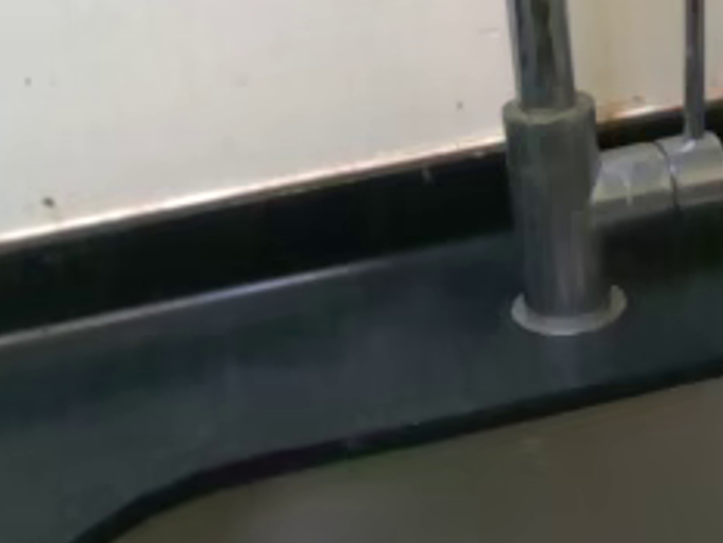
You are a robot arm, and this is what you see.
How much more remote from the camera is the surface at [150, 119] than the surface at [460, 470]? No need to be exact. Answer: 70 millimeters.
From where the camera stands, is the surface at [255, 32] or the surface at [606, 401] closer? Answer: The surface at [606, 401].
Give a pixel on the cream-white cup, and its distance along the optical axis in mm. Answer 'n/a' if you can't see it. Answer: n/a
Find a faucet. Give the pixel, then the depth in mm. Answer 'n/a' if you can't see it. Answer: [522, 1], 296 millimeters
